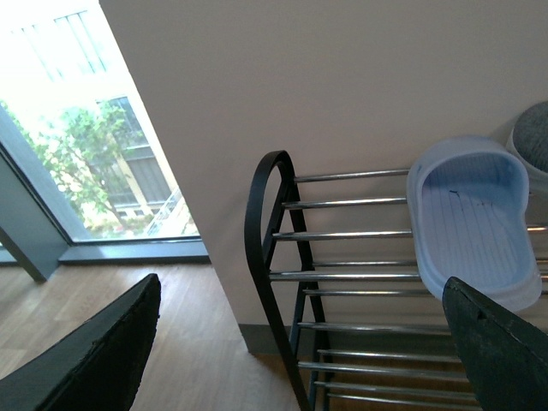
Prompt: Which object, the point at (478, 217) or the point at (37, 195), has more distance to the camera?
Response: The point at (37, 195) is the more distant one.

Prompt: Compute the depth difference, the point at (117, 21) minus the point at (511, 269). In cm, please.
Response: The point at (117, 21) is farther by 16.2 centimetres.

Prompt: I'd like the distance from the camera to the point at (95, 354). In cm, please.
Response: About 6.7 centimetres from the camera.

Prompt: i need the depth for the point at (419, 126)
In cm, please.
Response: It's 43.9 centimetres away.

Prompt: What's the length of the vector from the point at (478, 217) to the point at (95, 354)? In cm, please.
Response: Around 33.7 centimetres, point to point.

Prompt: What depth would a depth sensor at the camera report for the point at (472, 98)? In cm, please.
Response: The camera is 40.8 centimetres from the point at (472, 98).

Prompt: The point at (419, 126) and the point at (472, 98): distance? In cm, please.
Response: Roughly 6.5 centimetres in a straight line.

